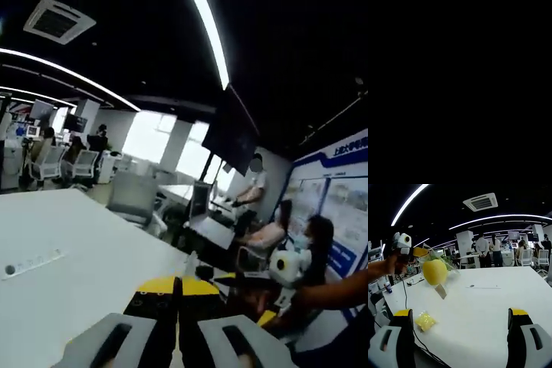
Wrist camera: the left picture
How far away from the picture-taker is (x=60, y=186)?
2.590 meters

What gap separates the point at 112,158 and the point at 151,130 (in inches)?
74.01

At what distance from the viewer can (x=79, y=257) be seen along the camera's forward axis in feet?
1.426

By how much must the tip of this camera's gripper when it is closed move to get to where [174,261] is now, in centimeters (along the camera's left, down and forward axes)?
(3.5, 27.9, 54.7)

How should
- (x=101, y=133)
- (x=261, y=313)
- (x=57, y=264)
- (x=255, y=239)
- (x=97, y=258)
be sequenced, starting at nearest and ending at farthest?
(x=261, y=313) < (x=57, y=264) < (x=97, y=258) < (x=255, y=239) < (x=101, y=133)

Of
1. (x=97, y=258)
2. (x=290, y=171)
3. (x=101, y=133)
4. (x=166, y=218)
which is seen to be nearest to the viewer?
(x=97, y=258)

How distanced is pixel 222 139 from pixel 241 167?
0.361m

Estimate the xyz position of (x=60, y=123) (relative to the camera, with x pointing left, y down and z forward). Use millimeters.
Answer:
(4877, -2628, 4807)

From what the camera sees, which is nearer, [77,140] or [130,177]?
[130,177]

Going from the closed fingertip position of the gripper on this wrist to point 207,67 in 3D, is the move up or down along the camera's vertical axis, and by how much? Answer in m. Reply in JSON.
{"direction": "up", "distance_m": 2.157}

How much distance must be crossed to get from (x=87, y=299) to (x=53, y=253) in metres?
0.220

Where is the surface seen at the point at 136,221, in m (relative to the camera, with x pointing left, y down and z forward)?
(0.464, 0.363, 1.494)

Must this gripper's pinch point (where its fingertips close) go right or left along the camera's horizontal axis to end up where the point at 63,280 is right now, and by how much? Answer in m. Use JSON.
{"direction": "left", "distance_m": 0.343}

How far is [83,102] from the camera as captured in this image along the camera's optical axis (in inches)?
185.10

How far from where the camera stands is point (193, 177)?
15.762 feet

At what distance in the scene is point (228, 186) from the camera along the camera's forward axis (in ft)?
14.153

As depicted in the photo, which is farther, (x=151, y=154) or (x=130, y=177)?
(x=151, y=154)

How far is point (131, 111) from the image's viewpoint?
17.746 ft

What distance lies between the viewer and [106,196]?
3235 millimetres

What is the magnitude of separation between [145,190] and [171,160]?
354.9 cm

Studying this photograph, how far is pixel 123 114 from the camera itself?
548.1 cm

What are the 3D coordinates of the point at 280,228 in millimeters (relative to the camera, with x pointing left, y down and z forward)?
(-1020, 441, 1431)

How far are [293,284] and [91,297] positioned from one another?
1.614 ft

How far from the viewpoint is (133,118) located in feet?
17.620

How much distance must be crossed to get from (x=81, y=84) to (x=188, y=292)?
5.859 meters

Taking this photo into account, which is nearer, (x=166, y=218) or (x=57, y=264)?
(x=57, y=264)

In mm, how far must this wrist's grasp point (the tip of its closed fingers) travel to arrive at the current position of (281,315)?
233
